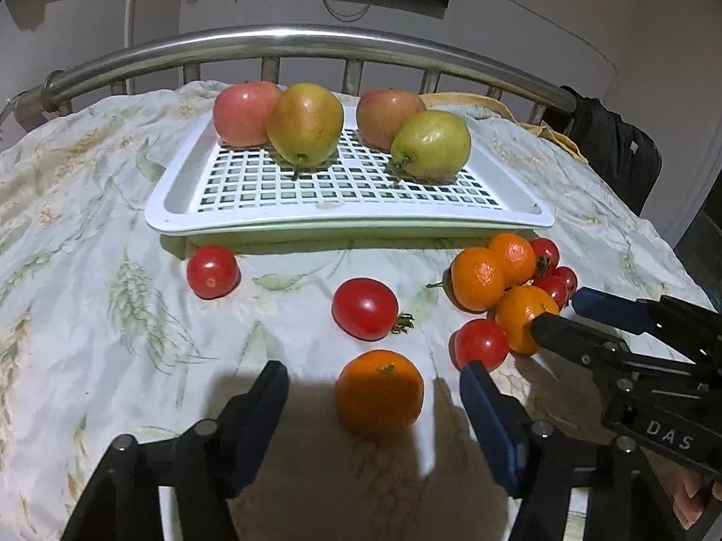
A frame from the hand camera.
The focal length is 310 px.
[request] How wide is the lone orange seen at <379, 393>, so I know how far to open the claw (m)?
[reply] 0.036 metres
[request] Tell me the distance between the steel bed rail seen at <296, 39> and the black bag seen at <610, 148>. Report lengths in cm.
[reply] 76.4 centimetres
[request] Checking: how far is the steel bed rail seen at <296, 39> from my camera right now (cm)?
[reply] 36.1 centimetres
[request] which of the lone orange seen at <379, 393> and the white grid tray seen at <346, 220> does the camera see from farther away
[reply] The white grid tray
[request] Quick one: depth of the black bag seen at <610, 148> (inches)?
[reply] 22.6 inches
